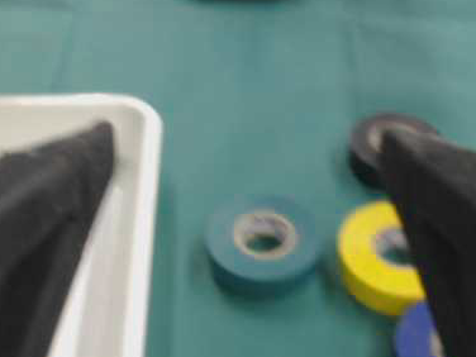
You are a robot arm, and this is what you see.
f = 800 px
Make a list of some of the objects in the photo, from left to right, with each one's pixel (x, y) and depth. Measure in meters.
blue tape roll: [265, 246], 0.512 m
black tape roll: [366, 139], 0.570 m
yellow tape roll: [386, 288], 0.464 m

